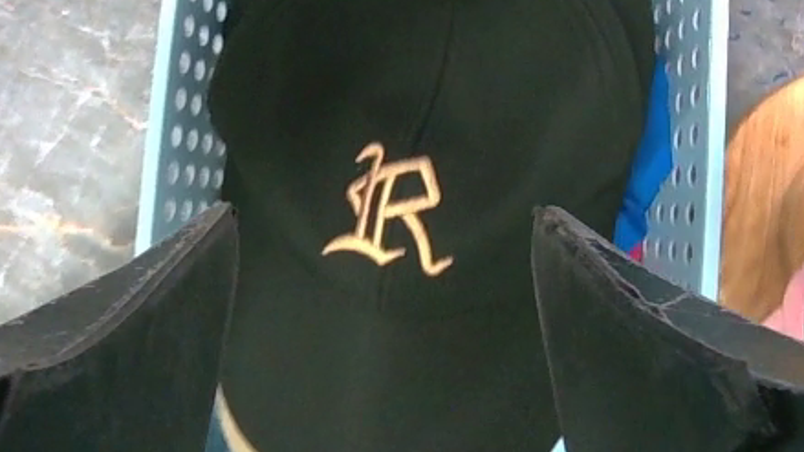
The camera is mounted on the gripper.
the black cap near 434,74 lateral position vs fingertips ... 1.7 cm right
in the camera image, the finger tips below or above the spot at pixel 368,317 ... above
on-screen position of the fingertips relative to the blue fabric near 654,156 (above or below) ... below
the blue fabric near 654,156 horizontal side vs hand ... right
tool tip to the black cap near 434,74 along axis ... 9.8 cm
